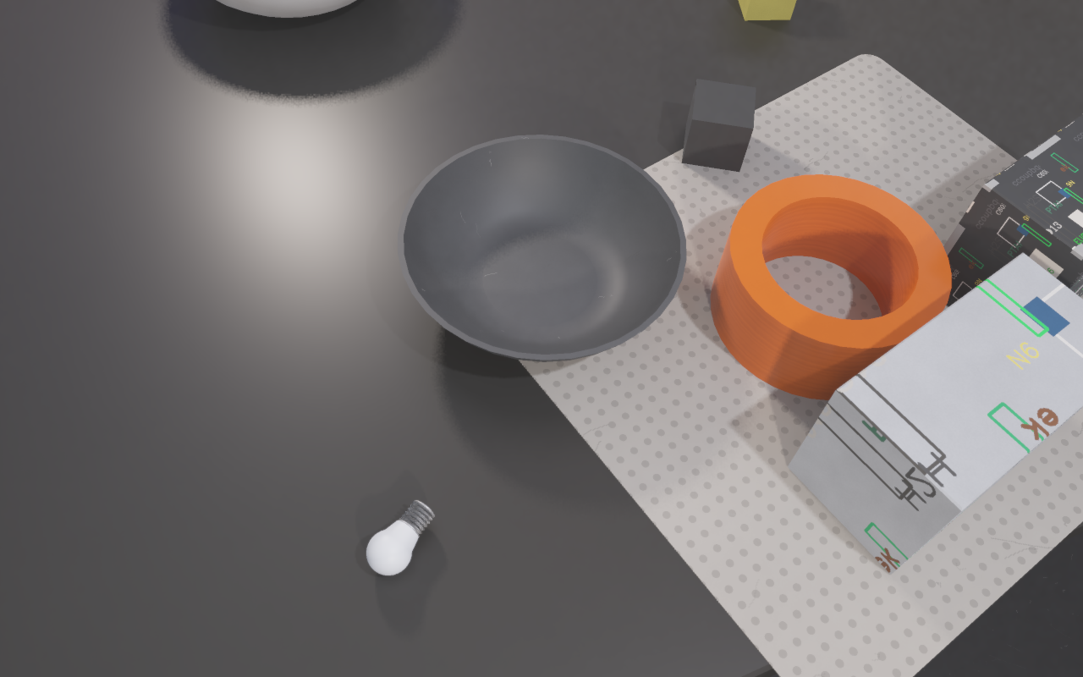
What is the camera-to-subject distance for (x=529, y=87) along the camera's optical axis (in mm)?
566

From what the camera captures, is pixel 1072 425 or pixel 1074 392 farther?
pixel 1072 425

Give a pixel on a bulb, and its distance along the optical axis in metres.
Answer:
[398,540], 0.383 metres

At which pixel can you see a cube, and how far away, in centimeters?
[719,125], 50.7 centimeters

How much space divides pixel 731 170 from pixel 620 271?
109 mm

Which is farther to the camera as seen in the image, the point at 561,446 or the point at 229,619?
the point at 561,446

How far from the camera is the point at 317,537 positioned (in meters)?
0.400

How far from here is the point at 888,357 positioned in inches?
14.79

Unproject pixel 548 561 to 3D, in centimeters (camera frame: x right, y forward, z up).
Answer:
(0.3, 39.9, -9.9)

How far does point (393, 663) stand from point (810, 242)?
0.302 metres

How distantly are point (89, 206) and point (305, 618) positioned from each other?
0.270 meters

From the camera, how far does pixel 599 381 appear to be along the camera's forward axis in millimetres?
450

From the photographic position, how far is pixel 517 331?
45.9cm

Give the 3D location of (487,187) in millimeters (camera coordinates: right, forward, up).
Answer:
(-29, 491, 82)

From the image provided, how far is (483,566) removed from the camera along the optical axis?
0.396 m

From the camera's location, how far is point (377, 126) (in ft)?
1.778

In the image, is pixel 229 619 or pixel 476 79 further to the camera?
pixel 476 79

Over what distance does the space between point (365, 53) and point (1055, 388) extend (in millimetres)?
434

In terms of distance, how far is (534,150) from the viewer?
0.491 metres
